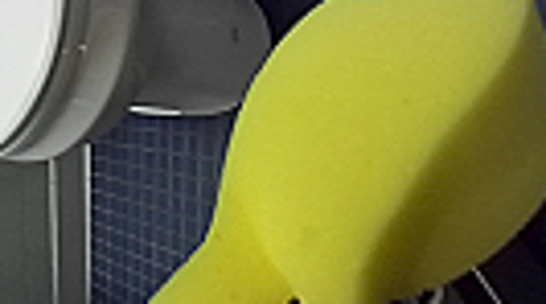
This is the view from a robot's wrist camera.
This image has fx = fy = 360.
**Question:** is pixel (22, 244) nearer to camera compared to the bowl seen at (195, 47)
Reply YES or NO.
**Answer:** NO.

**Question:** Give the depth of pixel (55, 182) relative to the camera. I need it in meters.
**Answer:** Around 1.057 m.

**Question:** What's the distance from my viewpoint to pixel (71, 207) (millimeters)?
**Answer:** Around 1107 mm.

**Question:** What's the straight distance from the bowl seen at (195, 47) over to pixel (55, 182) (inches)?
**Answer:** Around 29.8 in.

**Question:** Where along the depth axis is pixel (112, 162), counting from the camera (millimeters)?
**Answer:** Around 1070 mm.

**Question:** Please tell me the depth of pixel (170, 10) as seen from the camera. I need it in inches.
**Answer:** Around 21.9 in.

